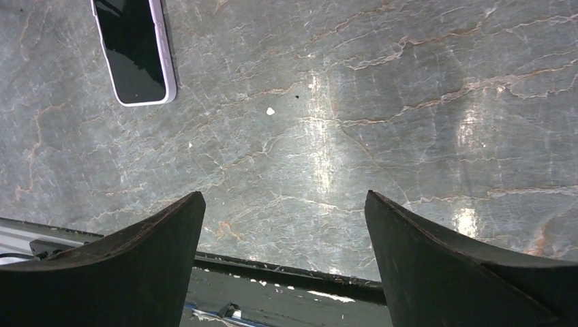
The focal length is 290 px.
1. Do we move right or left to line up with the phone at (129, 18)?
The phone at (129, 18)? left.
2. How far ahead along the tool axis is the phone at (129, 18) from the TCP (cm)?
I'd say 18.9 cm.
